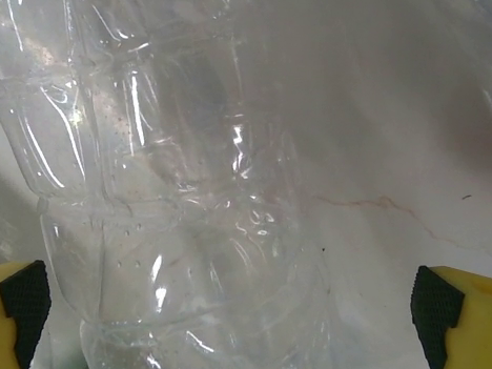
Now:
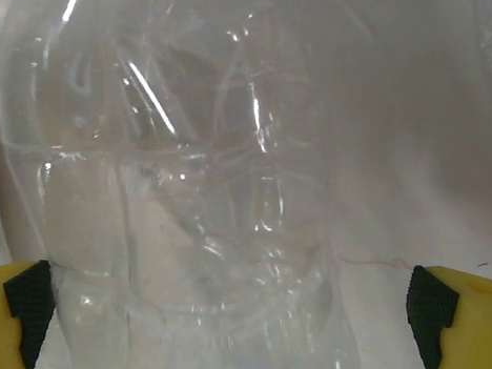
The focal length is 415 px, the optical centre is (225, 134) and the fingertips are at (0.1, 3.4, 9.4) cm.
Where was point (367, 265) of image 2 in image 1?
[351, 205]
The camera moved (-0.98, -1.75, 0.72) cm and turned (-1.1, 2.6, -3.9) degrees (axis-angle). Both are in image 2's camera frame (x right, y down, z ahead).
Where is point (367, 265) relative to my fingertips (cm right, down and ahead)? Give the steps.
In image 1: (351, 205)
Lens distortion: small
With the camera's turn undone = (351, 205) rotated by (1.1, -2.6, 3.9) degrees = (326, 204)
Parallax in y = 204 - 265 = -61 px
Pixels from centre = 204 - 134 = 70 px
Depth = (focal length * move down - pixels from centre * move ahead) / parallax = (415 * (-1.75) - 70 * 0.72) / (-61) = (-726.25 - 50.4) / (-61) = -776.65 / (-61) = 12.7 cm
Right of the camera = (x - centre x) * depth / focal length = (367 - 225) * 12.7 / 415 = 4.3 cm
Down from the camera = (y - centre y) * depth / focal length = (265 - 134) * 12.7 / 415 = 4.0 cm
Offset = (right, down, depth) - fingertips = (4.3, 4.0, 12.7) - (0.1, 3.4, 9.4) = (4.2, 0.6, 3.3) cm
Between the fingers? no
